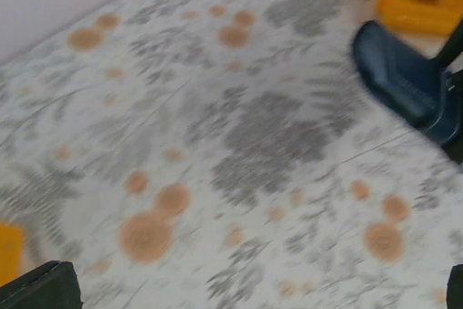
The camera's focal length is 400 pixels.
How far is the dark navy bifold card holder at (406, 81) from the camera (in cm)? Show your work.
Actual size ≈ 8.2 cm
Edge pixels: (352, 43), (459, 118)
Size in pixels = √((459 - 352)² + (118 - 43)²) = 131 px
Distance = focal length · actual size / size in pixels = 400 · 8.2 / 131 = 25.0 cm
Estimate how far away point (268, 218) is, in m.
0.373
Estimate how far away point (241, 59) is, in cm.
48.8
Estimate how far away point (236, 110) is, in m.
0.442
